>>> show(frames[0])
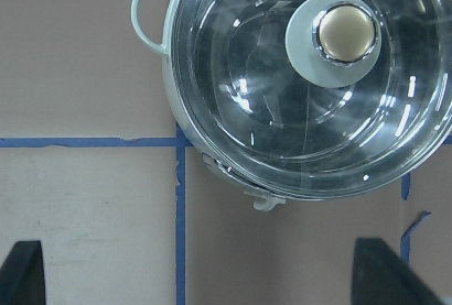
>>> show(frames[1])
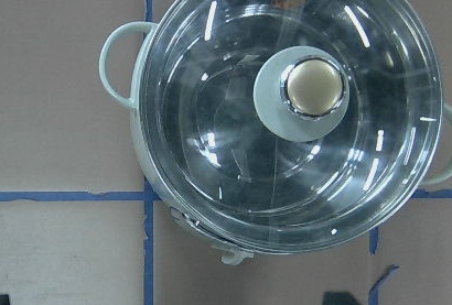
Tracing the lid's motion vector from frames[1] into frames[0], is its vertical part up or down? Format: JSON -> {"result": "up"}
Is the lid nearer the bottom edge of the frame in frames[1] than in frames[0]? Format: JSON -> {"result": "yes"}
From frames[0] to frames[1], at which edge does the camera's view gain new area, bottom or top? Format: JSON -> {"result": "top"}
